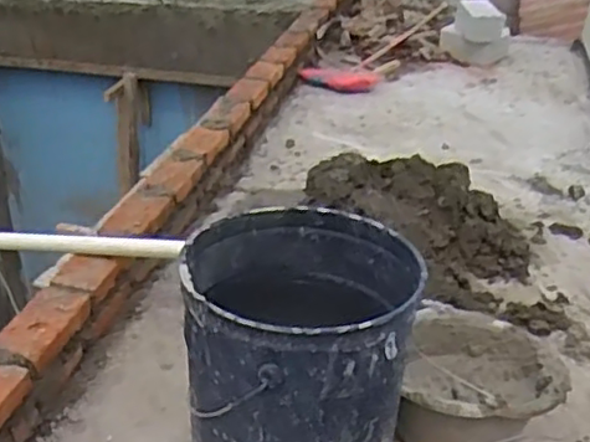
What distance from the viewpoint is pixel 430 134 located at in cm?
232.1

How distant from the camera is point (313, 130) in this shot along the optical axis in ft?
7.545

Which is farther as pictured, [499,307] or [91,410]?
[499,307]

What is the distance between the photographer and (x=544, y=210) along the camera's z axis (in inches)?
75.27

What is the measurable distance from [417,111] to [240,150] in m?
0.699

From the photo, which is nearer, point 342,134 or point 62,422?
point 62,422

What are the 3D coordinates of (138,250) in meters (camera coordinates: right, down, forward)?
(-0.294, 0.054, 1.403)

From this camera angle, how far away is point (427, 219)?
1.706 metres

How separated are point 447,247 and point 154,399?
75.7 centimetres

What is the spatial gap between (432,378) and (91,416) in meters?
0.538

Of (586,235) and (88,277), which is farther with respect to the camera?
(586,235)

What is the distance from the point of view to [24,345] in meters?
1.110

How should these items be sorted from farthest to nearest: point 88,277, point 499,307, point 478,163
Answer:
point 478,163
point 499,307
point 88,277

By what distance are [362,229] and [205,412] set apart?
32.1cm

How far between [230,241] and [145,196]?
23.64 inches

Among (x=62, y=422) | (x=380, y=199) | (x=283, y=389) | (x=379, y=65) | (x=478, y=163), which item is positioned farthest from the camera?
(x=379, y=65)

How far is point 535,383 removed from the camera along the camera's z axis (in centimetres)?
115.2

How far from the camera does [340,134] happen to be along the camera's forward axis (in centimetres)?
228.4

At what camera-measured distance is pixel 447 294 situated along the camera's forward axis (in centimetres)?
150.7

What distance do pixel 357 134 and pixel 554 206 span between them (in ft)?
2.001

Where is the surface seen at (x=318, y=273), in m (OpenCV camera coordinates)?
(0.032, 0.075, 1.083)

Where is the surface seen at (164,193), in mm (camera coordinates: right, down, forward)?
(-277, -59, 1596)

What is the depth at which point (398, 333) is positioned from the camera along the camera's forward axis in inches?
34.08
